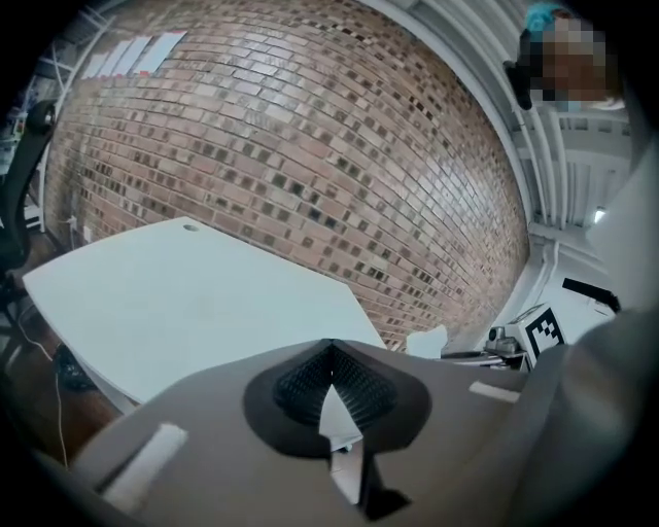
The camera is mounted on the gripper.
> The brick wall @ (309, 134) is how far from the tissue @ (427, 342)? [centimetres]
roughly 71.9 cm
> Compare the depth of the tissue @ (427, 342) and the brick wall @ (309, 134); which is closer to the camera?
The tissue is in front.
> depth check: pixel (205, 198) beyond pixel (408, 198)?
No.
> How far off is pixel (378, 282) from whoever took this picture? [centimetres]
Pixel (378, 282) sits about 81.7 cm away.
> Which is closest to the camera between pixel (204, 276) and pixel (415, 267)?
The nearer one is pixel (204, 276).
